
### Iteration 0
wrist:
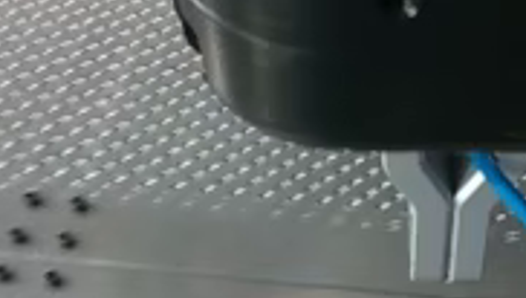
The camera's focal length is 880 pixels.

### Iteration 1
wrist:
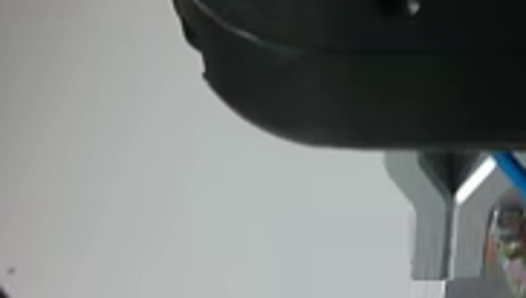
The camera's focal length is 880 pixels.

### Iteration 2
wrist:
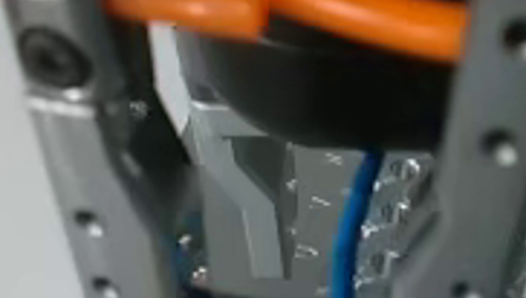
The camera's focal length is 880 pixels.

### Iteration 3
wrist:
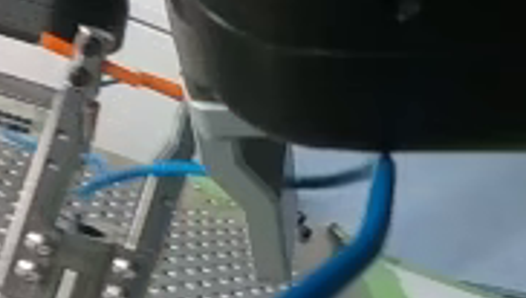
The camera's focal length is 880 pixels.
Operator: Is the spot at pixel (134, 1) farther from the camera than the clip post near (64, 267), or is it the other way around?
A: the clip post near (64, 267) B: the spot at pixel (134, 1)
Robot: B
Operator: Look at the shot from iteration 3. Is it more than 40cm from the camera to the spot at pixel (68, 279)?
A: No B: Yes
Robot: A
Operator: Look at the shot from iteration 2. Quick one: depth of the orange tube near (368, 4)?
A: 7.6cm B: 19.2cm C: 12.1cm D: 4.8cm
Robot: D
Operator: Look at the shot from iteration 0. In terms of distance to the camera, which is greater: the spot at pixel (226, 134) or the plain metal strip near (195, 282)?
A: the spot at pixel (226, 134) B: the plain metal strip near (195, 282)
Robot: A
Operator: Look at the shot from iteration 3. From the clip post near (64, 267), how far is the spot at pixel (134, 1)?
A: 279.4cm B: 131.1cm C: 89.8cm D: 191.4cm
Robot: C
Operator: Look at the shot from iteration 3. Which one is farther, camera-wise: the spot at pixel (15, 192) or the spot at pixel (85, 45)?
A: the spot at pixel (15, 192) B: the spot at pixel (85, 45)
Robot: A
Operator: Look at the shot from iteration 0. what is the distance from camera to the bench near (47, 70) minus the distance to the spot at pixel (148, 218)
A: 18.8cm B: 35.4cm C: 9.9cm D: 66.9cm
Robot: C
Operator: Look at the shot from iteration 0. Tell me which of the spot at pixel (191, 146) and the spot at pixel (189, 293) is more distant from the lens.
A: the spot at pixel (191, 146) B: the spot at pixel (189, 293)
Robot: A
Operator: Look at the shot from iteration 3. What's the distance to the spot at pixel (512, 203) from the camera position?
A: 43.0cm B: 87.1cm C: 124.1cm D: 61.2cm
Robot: B
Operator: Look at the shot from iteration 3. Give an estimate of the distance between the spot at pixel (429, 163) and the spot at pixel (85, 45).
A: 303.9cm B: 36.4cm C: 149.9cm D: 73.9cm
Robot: D
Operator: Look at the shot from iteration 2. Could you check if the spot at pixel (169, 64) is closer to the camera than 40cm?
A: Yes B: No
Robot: A
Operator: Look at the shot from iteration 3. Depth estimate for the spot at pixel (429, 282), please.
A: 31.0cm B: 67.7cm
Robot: B
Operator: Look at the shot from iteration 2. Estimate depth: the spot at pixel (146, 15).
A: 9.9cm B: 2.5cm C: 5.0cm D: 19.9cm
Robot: C
